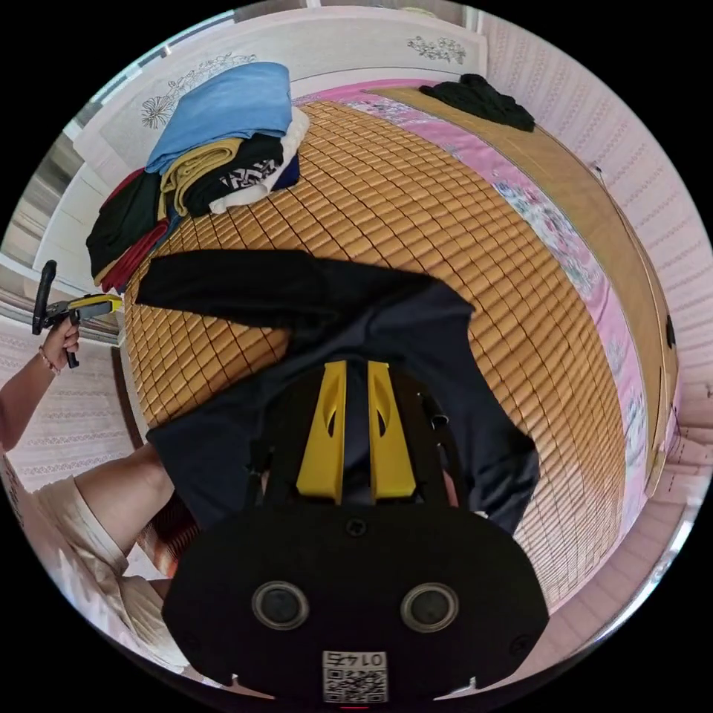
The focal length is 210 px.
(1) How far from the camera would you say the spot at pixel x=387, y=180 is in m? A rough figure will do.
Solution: ~0.27 m
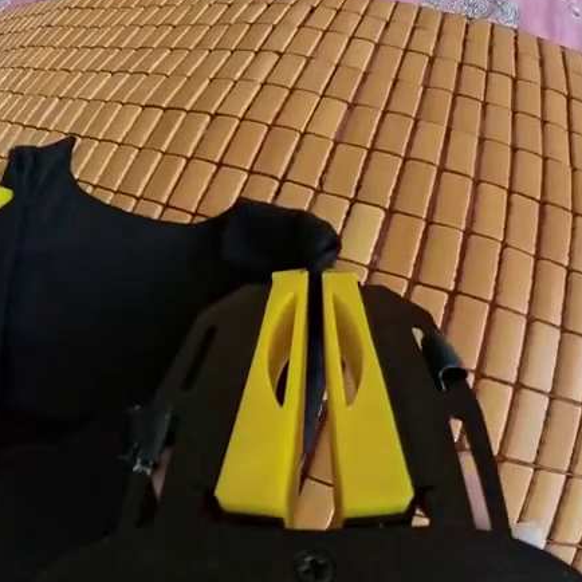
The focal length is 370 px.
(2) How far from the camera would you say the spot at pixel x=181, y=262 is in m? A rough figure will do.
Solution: ~0.22 m
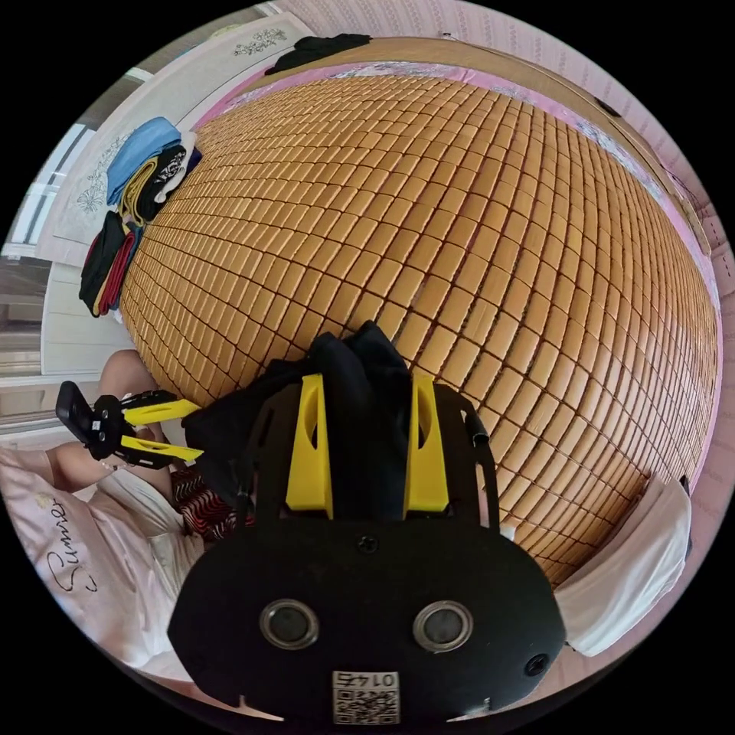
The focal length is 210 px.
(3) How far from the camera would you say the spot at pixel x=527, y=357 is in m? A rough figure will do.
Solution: ~0.15 m
